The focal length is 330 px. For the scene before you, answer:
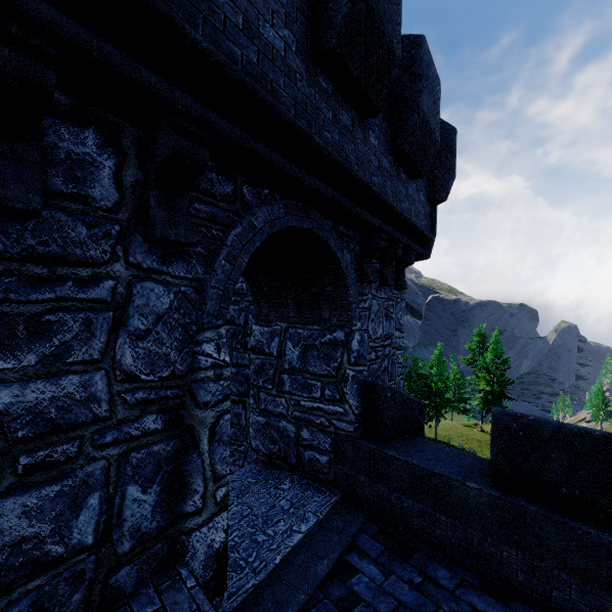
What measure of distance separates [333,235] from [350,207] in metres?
0.49

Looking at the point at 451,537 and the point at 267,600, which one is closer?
the point at 267,600

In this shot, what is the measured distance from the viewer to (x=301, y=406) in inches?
234

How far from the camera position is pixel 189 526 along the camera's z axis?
2646 mm

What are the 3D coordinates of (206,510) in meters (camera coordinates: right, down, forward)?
(-0.84, 1.73, 2.71)

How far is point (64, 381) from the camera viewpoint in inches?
79.2

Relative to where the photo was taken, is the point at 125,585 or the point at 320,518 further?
the point at 320,518

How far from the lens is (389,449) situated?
492 centimetres

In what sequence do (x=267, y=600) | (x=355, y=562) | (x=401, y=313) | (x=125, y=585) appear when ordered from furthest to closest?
(x=401, y=313) → (x=355, y=562) → (x=267, y=600) → (x=125, y=585)

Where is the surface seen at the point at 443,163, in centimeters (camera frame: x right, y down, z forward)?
(328, -339, 796)

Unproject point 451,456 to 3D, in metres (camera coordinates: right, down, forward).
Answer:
(2.10, 2.19, 4.74)

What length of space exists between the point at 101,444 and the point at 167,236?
4.99ft

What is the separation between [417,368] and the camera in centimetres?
3750

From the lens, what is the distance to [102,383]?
86.7 inches

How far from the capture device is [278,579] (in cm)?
369

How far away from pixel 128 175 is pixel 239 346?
22.9ft

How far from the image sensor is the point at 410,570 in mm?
3946

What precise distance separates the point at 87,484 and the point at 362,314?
4.70 metres

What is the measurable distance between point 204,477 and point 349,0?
464 centimetres

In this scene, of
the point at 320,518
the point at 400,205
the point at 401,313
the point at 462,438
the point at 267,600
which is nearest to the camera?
the point at 267,600

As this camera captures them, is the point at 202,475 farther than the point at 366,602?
No

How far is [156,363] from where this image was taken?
2536mm

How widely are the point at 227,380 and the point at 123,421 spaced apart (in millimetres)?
866
